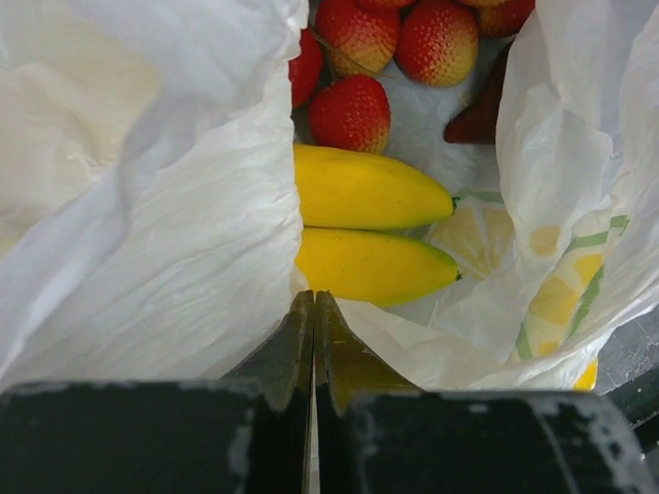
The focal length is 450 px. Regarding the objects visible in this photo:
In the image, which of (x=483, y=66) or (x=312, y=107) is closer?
(x=312, y=107)

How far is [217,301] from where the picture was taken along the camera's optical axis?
6.43 inches

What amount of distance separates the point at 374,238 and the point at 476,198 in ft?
0.20

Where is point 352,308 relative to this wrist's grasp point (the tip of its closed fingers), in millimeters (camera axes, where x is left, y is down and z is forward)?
(-14, 5, 28)

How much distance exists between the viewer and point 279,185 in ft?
0.52

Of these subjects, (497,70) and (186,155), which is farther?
(497,70)

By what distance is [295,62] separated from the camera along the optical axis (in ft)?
0.59

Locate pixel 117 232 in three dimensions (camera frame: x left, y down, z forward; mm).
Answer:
(75, -5, 156)

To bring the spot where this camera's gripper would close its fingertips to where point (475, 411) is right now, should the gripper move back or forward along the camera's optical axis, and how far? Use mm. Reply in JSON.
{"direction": "back", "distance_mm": 116}

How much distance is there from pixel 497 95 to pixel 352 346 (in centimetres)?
15.6

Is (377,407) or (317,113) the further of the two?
(317,113)

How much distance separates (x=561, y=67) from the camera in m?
0.16

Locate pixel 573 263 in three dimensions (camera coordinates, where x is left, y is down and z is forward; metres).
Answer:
(-0.086, 0.006, 0.159)

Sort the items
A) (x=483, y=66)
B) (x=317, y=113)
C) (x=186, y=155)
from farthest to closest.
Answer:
1. (x=483, y=66)
2. (x=317, y=113)
3. (x=186, y=155)

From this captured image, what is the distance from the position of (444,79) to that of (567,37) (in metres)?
0.06

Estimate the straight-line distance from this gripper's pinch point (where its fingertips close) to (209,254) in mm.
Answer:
43

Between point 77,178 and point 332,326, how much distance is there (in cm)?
11.9

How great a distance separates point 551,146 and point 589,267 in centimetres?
4.7

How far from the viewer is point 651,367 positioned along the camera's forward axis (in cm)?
23.0

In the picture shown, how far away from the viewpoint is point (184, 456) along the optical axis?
0.03m

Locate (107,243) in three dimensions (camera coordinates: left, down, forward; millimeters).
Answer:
(79, -1, 156)

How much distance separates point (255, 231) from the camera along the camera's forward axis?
6.24 inches

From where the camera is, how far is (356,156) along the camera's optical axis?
18.3cm

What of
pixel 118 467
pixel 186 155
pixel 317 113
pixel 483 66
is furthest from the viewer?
pixel 483 66

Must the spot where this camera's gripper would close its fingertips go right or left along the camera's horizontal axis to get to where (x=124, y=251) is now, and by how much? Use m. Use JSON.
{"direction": "left", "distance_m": 0.069}

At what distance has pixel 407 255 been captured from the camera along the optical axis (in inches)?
7.54

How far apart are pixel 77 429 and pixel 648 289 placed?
0.544 ft
